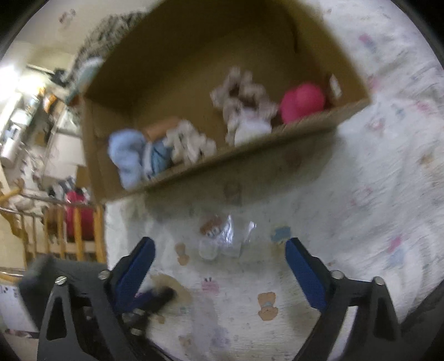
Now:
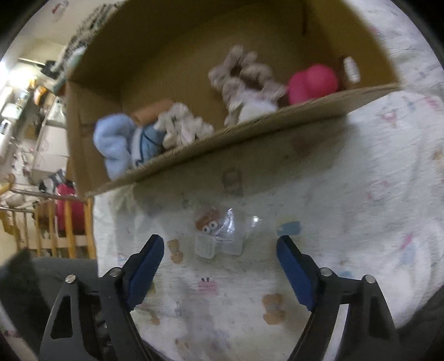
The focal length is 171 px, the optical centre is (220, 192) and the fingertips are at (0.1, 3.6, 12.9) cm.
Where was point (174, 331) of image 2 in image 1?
[178, 328]
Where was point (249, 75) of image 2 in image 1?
[246, 96]
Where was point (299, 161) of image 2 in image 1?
[291, 173]
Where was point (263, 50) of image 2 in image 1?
[259, 70]
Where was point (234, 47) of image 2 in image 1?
[232, 71]
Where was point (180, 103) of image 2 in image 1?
[186, 121]
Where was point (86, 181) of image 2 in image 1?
[102, 190]
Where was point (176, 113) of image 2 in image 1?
[183, 130]
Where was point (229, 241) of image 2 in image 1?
[229, 245]
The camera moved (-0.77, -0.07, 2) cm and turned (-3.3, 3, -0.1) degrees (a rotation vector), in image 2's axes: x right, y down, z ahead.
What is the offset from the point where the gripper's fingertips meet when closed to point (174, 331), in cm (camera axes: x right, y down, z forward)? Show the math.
Match in image 1: (178, 328)
Lens distortion: large, but it has little effect on this depth
With the camera's turn undone = (178, 328) rotated by (3.3, -3, 0.1) degrees = (170, 314)
Shift in y = 314 - 331 = -17 px
Pixels from centre = 314 - 192 = 122 px
Depth = (focal length * move down - pixels from centre * move ahead) / shift = (171 * (-0.07) - 122 * 2) / (-17) = (-11.97 - 244) / (-17) = -255.97 / (-17) = 15.1 cm
Right of the camera ≈ -5.6 cm
Down from the camera ≈ 16.8 cm
Offset = (right, down, depth) - fingertips = (-5.6, 16.8, 15.1) - (0.1, 3.6, 12.9) = (-5.7, 13.2, 2.2) cm
Between the fingers? no
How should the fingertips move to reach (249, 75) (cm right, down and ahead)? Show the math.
Match in image 1: (246, 96)
Lens distortion: too large to triangulate
Estimated depth ≈ 12.6 cm
Right of the camera ≈ 2.6 cm
Down from the camera ≈ -10.5 cm
Offset = (right, down, depth) - fingertips = (2.6, -10.5, 12.6) - (0.1, 3.6, 12.9) = (2.5, -14.1, -0.3) cm
Between the fingers? no
